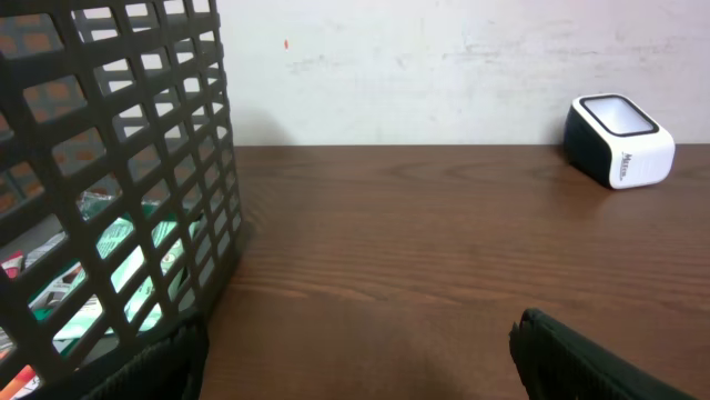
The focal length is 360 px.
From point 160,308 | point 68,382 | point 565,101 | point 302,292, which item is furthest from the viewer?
point 565,101

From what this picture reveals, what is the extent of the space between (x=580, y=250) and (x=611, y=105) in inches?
9.61

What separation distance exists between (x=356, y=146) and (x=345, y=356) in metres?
0.40

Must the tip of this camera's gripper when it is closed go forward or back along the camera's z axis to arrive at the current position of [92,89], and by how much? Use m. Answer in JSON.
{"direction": "forward", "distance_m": 0.069}

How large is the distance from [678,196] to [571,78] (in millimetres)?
210

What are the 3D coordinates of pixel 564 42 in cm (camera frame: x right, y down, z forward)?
(28.9, -22.1, 50.0)

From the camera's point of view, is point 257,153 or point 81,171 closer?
point 81,171

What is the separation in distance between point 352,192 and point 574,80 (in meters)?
0.37

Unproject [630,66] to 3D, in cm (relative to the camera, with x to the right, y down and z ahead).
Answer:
(38.7, -19.1, 50.6)

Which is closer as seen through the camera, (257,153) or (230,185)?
(230,185)

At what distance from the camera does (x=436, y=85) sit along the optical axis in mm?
550

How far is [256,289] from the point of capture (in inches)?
13.32

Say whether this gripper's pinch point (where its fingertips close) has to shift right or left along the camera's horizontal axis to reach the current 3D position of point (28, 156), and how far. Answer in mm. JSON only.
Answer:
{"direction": "left", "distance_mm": 130}

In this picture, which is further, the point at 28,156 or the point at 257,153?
the point at 257,153

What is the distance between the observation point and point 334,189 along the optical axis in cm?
49.2

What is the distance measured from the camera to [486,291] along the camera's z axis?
12.62 inches

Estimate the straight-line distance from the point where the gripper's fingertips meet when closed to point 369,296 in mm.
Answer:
235

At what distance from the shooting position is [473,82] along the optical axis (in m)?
0.54

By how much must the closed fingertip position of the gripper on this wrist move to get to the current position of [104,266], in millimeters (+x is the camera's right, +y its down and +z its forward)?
(-131, 0, 90)

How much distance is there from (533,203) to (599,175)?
0.11m

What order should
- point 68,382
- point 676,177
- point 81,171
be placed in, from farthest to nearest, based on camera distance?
point 676,177, point 81,171, point 68,382

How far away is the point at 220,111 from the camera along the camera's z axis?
29.8 centimetres

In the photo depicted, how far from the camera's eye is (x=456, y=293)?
320mm

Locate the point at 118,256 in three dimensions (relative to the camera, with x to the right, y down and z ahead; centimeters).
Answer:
(-12.9, 3.0, 19.3)

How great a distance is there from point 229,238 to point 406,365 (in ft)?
0.65

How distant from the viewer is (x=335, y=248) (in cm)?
38.5

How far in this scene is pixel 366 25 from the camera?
0.52 m
